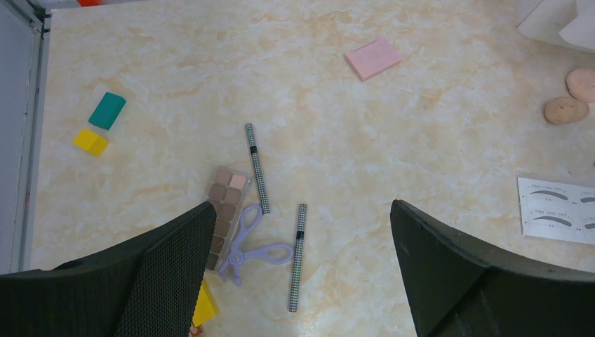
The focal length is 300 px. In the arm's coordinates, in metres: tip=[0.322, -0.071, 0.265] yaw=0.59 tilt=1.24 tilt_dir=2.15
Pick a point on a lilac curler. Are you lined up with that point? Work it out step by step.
Lilac curler: at (238, 256)
Where the gripper would land if lowered straight down: (295, 255)
Gap right in the picture ≈ -0.069 m
Gap up in the picture ≈ -0.003 m
Picture right, in the arm's axes = (cos(yaw), sin(yaw)) = (cos(0.59), sin(0.59)) = (0.831, 0.556)
Picture up, in the arm's axes = (-sin(yaw), cos(yaw)) = (-0.556, 0.831)
Move = gap right * picture right + gap up * picture up = -0.069 * (0.831, 0.556) + (-0.003) * (-0.556, 0.831) = (-0.056, -0.041) m
New position = tip + move = (0.322, -0.071) + (-0.056, -0.041) = (0.266, -0.112) m
Length of the move = sqrt((-0.056)^2 + (-0.041)^2) = 0.069 m
Lined up (within 0.02 m)? 0.069 >= 0.02, so no
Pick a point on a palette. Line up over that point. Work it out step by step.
Palette: at (230, 182)
Where the gripper would land if lowered straight down: (295, 255)
Gap right in the picture ≈ -0.087 m
Gap up in the picture ≈ 0.093 m
Picture right, in the arm's axes = (cos(yaw), sin(yaw)) = (cos(0.59), sin(0.59)) = (0.831, 0.556)
Picture up, in the arm's axes = (-sin(yaw), cos(yaw)) = (-0.556, 0.831)
Move = gap right * picture right + gap up * picture up = -0.087 * (0.831, 0.556) + 0.093 * (-0.556, 0.831) = (-0.124, 0.029) m
New position = tip + move = (0.322, -0.071) + (-0.124, 0.029) = (0.198, -0.042) m
Length of the move = sqrt((-0.124)^2 + 0.029^2) = 0.127 m
Already lined up (within 0.02 m)? 0.127 >= 0.02, so no
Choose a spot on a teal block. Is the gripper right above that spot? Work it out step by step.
Teal block: at (108, 109)
Where the gripper would land if lowered straight down: (295, 255)
Gap right in the picture ≈ -0.262 m
Gap up in the picture ≈ 0.191 m
Picture right, in the arm's axes = (cos(yaw), sin(yaw)) = (cos(0.59), sin(0.59)) = (0.831, 0.556)
Picture up, in the arm's axes = (-sin(yaw), cos(yaw)) = (-0.556, 0.831)
Move = gap right * picture right + gap up * picture up = -0.262 * (0.831, 0.556) + 0.191 * (-0.556, 0.831) = (-0.324, 0.013) m
New position = tip + move = (0.322, -0.071) + (-0.324, 0.013) = (-0.002, -0.058) m
Length of the move = sqrt((-0.324)^2 + 0.013^2) = 0.324 m
Lined up (within 0.02 m)? 0.324 >= 0.02, so no
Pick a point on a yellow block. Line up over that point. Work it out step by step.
Yellow block: at (88, 140)
Where the gripper would land if lowered straight down: (295, 255)
Gap right in the picture ≈ -0.270 m
Gap up in the picture ≈ 0.138 m
Picture right, in the arm's axes = (cos(yaw), sin(yaw)) = (cos(0.59), sin(0.59)) = (0.831, 0.556)
Picture up, in the arm's axes = (-sin(yaw), cos(yaw)) = (-0.556, 0.831)
Move = gap right * picture right + gap up * picture up = -0.270 * (0.831, 0.556) + 0.138 * (-0.556, 0.831) = (-0.301, -0.035) m
New position = tip + move = (0.322, -0.071) + (-0.301, -0.035) = (0.021, -0.106) m
Length of the move = sqrt((-0.301)^2 + (-0.035)^2) = 0.303 m
Already lined up (within 0.02 m)? 0.303 >= 0.02, so no
